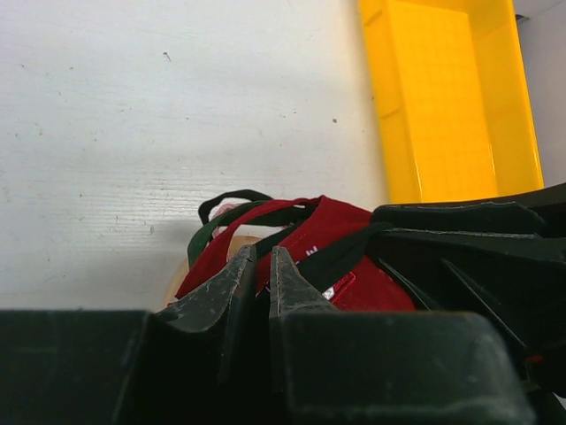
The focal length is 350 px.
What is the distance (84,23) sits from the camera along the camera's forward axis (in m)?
0.32

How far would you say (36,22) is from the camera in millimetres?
308

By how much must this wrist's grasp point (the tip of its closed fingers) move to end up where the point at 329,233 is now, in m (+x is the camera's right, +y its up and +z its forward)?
(0.031, 0.008, 0.019)

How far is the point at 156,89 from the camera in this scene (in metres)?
0.35

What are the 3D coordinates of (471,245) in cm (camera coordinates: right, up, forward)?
(8.1, -1.2, 14.4)

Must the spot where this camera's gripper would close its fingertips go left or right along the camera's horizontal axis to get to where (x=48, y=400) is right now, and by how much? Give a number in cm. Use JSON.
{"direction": "left", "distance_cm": 1.8}

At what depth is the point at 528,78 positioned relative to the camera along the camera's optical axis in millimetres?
633

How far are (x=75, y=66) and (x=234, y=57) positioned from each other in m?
0.16

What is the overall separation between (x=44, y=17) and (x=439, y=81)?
1.616 feet

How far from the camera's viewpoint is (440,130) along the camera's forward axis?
0.50 m

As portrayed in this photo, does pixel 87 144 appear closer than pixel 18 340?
No

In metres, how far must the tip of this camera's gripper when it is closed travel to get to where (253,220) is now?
0.05

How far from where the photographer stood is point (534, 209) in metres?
0.15

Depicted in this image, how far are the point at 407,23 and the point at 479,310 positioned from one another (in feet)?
1.56

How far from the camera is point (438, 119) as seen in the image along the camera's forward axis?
50.2 centimetres

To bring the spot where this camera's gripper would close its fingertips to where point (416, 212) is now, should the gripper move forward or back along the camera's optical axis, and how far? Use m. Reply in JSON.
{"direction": "forward", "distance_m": 0.024}

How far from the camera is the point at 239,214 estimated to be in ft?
0.67

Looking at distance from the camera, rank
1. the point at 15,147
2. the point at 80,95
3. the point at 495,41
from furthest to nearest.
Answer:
the point at 495,41
the point at 80,95
the point at 15,147

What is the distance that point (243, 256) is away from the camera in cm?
13.8

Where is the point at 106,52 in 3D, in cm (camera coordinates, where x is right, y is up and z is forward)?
(-16.3, 15.6, 32.9)

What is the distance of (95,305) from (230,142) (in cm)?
20.7

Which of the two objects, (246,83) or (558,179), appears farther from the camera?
(558,179)

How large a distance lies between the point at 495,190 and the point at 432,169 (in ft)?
0.45

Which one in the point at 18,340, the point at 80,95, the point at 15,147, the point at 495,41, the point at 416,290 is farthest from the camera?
the point at 495,41

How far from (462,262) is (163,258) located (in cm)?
27.0

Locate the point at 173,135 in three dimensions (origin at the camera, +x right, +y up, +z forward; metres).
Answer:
(-0.103, 0.081, 0.349)

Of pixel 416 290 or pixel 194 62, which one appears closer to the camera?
pixel 416 290
